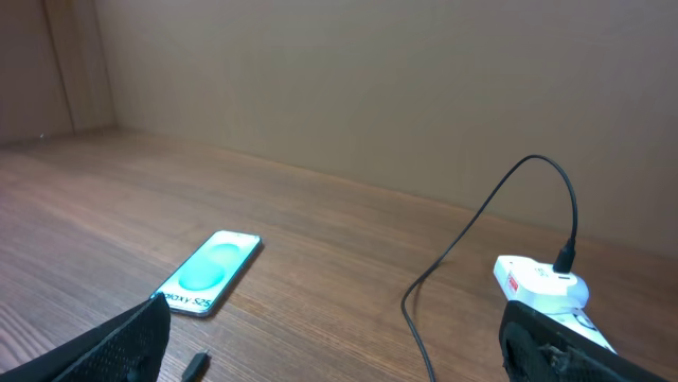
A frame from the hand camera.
(1) Which object lies further away from the lens, point x=254, y=307 or point x=364, y=268?
Solution: Point x=364, y=268
(2) What is the depth value of point x=183, y=259 in mm?
Solution: 423 millimeters
(3) For the log: distance between the phone near x=212, y=270 and point x=183, y=259 in mm?
Solution: 53 millimeters
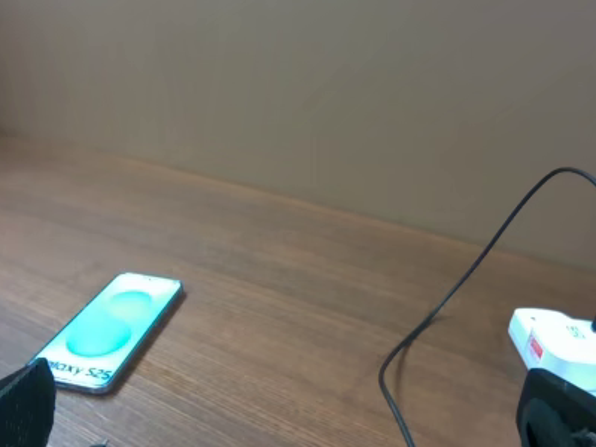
(4) Which object lies further away from the lens, the socket near x=583, y=364 or point x=262, y=9?
Solution: Point x=262, y=9
(5) What is the depth value of point x=213, y=347 in mm?
Solution: 395 millimeters
(6) For the log: distance between the socket near x=583, y=364 and point x=88, y=163 in mm?
Solution: 722 millimeters
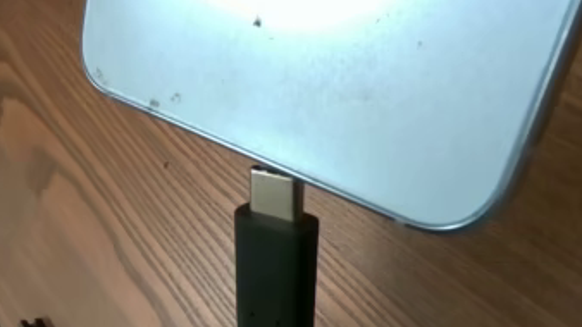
(7) Which object lies further away from the lens, the charger near x=278, y=291 or point x=191, y=277?
Solution: Point x=191, y=277
(8) What is the depth value of point x=443, y=152 in mm?
Solution: 61 millimeters
(9) For the log: distance between point x=295, y=221 and the charger near x=278, y=291 in mm?
Solution: 12 millimeters
